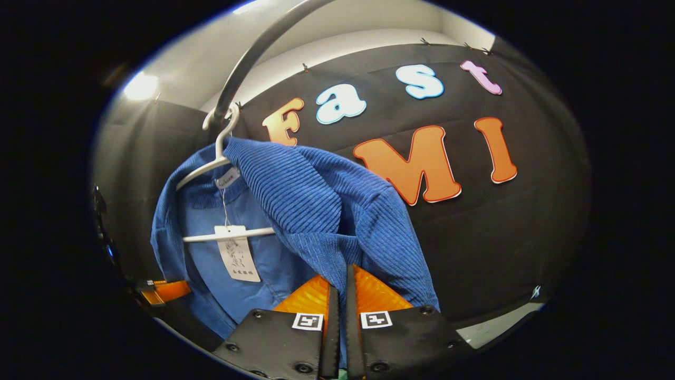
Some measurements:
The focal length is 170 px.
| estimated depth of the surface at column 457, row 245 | 570 mm. |
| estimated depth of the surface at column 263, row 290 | 166 mm. |
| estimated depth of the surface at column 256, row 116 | 921 mm. |
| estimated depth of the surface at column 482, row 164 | 510 mm. |
